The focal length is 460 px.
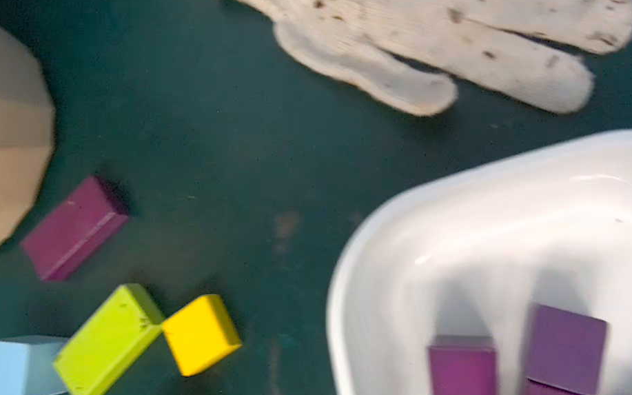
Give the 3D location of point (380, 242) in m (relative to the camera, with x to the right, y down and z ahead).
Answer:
(0.029, 0.019, 0.200)

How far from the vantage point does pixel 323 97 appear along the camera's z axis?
27.1cm

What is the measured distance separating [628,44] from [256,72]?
0.202m

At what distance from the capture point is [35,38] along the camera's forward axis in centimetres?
34.4

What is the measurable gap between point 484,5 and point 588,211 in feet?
0.368

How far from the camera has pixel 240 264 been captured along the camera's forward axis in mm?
267

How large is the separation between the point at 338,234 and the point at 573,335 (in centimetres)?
12.5

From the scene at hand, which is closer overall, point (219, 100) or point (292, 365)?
point (292, 365)

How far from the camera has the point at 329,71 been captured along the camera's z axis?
10.18 inches

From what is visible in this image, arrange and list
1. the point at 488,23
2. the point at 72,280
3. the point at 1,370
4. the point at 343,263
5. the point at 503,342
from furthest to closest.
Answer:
the point at 72,280
the point at 1,370
the point at 488,23
the point at 503,342
the point at 343,263

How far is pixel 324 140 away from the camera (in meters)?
0.266

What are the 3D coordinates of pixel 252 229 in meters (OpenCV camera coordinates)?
(-0.034, 0.017, 0.269)

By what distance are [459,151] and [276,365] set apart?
0.145m

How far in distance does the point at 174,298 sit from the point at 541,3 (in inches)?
9.76

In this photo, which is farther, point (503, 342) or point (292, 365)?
point (292, 365)

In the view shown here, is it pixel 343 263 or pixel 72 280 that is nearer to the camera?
pixel 343 263

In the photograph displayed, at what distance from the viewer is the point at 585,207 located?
0.209m

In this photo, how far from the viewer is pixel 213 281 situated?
0.270 meters

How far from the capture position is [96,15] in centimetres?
33.2

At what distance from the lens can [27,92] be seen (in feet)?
1.028

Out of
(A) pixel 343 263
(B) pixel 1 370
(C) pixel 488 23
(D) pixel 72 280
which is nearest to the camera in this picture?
(A) pixel 343 263

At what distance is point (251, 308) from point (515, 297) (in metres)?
0.141

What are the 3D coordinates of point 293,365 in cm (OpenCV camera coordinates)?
(-1.0, 8.4, 24.6)
